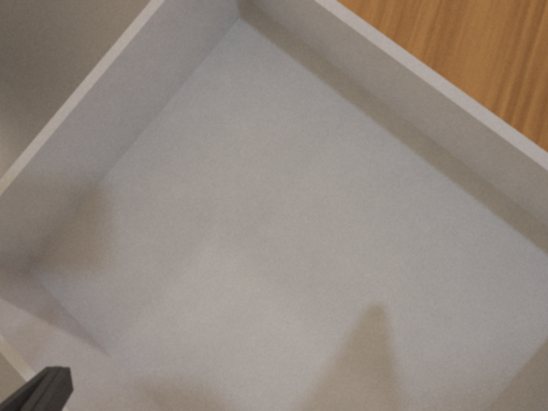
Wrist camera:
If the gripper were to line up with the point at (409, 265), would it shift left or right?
right
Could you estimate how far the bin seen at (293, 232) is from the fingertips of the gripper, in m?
0.114
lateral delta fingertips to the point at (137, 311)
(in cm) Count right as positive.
-7.1
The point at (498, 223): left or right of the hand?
right
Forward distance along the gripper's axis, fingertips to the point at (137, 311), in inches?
4.4
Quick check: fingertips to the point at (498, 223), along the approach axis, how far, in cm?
10.1
